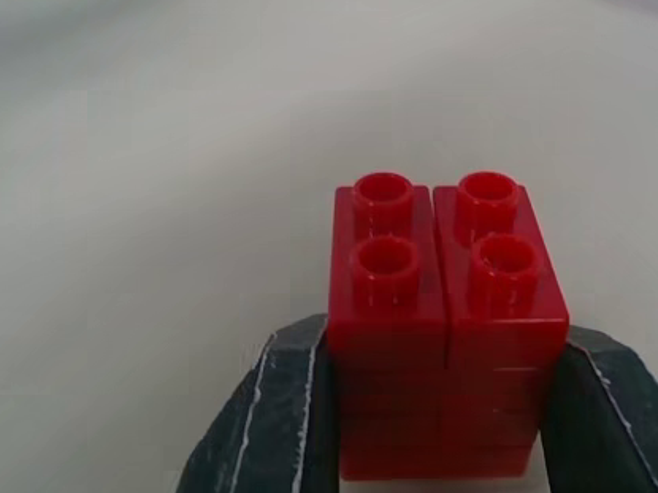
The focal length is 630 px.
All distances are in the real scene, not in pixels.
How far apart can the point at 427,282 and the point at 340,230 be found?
0.02 meters

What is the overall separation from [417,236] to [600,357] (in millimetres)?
30

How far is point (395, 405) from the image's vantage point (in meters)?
0.09

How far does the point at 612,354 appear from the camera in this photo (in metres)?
0.07

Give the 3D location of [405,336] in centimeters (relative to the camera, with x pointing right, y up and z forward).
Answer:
(0.9, -1.1, 7.7)

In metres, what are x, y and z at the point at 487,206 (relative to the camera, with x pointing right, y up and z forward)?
(0.022, 0.005, 0.084)

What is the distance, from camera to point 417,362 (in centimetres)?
7.9

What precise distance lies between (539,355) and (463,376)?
0.033ft

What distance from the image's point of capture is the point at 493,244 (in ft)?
0.26

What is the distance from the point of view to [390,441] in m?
0.09

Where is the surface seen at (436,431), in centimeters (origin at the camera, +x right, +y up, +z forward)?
(1.5, -2.6, 8.7)

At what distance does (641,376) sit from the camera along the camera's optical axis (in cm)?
6.8

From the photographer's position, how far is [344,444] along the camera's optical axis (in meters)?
0.09

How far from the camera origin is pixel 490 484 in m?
0.10

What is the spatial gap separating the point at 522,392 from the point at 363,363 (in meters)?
0.02

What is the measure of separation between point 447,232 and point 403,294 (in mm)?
17

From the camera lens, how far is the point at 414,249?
7.9 centimetres

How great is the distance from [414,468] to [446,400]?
0.75 inches
